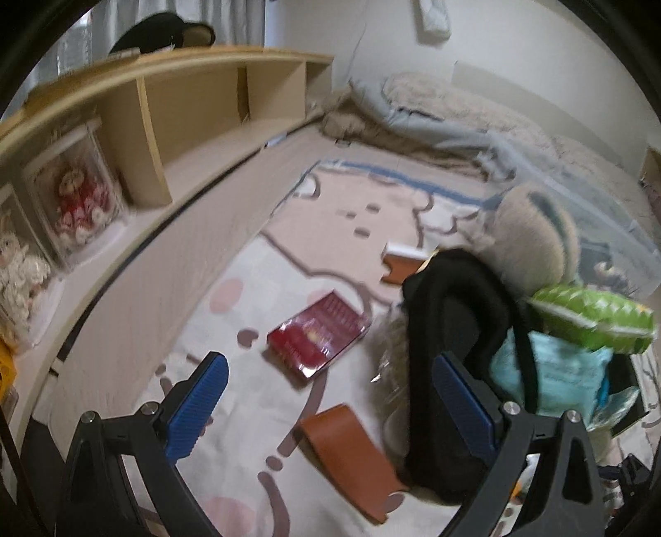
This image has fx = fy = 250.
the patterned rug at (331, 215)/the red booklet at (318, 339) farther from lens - the patterned rug
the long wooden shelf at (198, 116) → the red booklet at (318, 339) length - 0.798 m
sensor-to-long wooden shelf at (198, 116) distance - 0.599 m
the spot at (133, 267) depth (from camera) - 0.298 m
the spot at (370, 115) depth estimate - 0.628 m
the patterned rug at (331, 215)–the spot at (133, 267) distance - 0.326 m
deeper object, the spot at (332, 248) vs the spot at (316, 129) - the spot at (316, 129)
